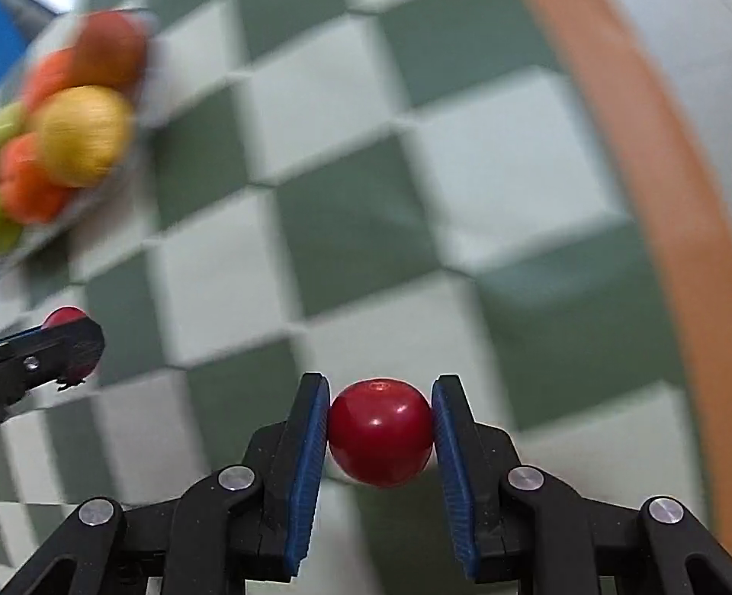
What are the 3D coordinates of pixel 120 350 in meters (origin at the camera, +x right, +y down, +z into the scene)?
(-0.152, 0.035, 0.262)

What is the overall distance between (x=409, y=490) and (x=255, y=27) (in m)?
0.269

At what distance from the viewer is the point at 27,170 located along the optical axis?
0.236 meters

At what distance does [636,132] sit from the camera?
17.3 centimetres

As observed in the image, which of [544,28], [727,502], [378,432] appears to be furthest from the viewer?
[544,28]

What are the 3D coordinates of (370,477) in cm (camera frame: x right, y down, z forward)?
(0.1, 4.8, 11.8)

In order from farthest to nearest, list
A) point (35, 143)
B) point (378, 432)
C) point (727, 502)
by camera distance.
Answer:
point (35, 143) > point (727, 502) > point (378, 432)

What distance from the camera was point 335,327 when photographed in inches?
8.47

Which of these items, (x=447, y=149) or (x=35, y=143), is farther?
(x=35, y=143)

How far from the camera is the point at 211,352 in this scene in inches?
9.35

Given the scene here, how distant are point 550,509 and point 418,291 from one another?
0.464 feet

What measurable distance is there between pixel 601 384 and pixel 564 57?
0.149m

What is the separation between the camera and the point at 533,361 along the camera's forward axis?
185 millimetres

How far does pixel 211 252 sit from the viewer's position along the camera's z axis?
24.2 centimetres

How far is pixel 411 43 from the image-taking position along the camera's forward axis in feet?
0.696

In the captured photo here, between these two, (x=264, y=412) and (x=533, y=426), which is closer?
(x=533, y=426)

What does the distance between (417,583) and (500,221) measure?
0.172 metres

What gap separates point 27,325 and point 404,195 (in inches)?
12.18

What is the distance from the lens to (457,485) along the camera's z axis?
81 mm

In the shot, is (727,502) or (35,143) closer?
(727,502)

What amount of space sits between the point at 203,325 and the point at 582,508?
214 millimetres

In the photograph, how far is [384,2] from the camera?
219 mm

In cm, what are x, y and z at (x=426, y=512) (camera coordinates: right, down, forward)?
(2.7, 9.7, 19.5)
